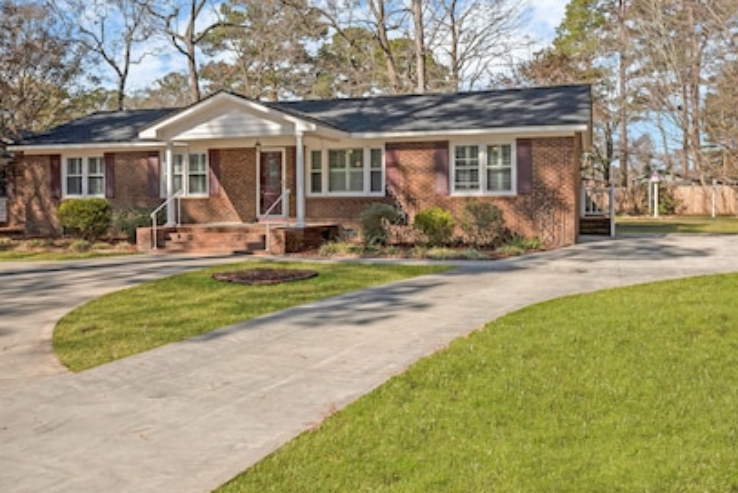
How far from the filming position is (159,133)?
54.6 ft

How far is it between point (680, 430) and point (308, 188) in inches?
567

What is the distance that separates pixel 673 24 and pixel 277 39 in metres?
21.1

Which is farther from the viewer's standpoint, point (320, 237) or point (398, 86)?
point (398, 86)

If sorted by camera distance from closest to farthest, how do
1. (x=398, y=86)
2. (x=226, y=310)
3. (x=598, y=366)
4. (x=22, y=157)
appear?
(x=598, y=366)
(x=226, y=310)
(x=22, y=157)
(x=398, y=86)

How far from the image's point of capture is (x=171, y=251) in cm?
1589

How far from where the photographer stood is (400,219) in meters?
16.3

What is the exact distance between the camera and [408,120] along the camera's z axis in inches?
673

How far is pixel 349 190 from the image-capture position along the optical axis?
1731 cm

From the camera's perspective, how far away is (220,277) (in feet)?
33.7

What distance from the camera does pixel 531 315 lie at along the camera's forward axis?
7.00m

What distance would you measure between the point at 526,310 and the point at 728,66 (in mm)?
31074

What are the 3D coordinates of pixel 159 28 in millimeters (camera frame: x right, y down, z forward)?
(-10960, -11430, 32634)

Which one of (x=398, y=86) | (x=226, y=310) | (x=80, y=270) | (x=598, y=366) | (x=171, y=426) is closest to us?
(x=171, y=426)

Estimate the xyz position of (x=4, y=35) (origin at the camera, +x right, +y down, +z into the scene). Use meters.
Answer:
(-11.89, -6.91, 20.49)

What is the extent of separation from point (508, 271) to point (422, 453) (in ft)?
24.8

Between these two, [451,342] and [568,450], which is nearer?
[568,450]

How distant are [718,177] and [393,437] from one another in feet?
113

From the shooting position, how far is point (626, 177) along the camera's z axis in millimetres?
35973

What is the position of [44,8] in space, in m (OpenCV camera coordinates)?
(-15.21, -11.20, 29.34)

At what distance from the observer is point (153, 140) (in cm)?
1734

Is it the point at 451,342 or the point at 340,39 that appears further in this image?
the point at 340,39

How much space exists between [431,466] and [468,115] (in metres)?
14.2
